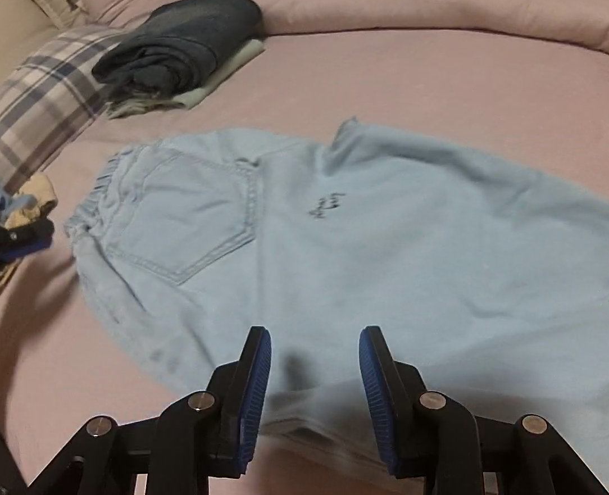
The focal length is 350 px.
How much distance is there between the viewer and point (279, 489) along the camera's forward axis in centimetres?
12.1

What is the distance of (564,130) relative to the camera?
205 millimetres

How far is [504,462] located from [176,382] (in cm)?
15.3

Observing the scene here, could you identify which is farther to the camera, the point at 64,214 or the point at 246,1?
the point at 246,1

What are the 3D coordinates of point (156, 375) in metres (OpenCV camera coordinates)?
(-0.082, 0.070, 0.171)

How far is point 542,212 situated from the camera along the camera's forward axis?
0.504 feet

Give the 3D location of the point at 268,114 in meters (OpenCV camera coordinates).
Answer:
(-0.036, -0.131, 0.325)

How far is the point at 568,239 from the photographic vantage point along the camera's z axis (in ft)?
0.466

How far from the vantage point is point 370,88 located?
12.11 inches

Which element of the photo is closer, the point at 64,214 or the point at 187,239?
the point at 187,239

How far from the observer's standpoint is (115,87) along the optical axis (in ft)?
1.217

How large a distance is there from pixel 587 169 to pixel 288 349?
0.738 ft

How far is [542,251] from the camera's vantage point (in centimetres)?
14.5

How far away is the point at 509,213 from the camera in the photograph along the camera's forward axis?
0.528 feet

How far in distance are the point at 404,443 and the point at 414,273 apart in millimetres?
102

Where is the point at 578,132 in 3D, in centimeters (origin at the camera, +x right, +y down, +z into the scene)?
(21.3, -9.0, 19.9)

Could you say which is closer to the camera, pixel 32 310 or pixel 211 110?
pixel 32 310

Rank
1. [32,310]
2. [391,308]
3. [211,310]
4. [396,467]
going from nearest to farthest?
1. [396,467]
2. [391,308]
3. [211,310]
4. [32,310]

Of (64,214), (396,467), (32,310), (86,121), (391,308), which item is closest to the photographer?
(396,467)

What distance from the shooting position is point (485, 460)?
6.1cm

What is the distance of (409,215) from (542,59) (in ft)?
0.970

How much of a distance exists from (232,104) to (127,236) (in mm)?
211

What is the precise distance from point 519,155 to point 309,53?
0.318m
